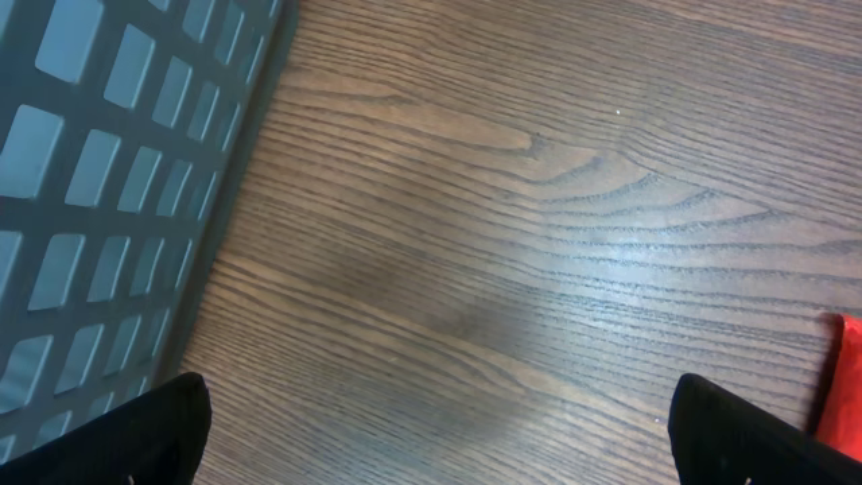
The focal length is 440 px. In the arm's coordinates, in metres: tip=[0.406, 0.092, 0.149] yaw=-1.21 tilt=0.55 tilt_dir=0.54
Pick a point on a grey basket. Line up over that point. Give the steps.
Grey basket: at (139, 78)
Spot straight below the gripper: (460, 325)
Gap right in the picture ≈ -0.105 m
Gap up in the picture ≈ 0.094 m
Picture right, in the arm's axes = (cos(yaw), sin(yaw)) = (cos(-1.21), sin(-1.21)) = (0.353, -0.936)
Picture up, in the arm's axes = (-sin(yaw), cos(yaw)) = (0.936, 0.353)
Move = gap right × picture right + gap up × picture up = -0.105 × (0.353, -0.936) + 0.094 × (0.936, 0.353) = (0.051, 0.131) m
Goal = tip + move = (0.406, 0.092) + (0.051, 0.131) = (0.457, 0.223) m
Length of the move = √(0.051² + 0.131²) = 0.141 m
Lined up to begin with (within 0.02 m)? 0.141 ≥ 0.02, so no
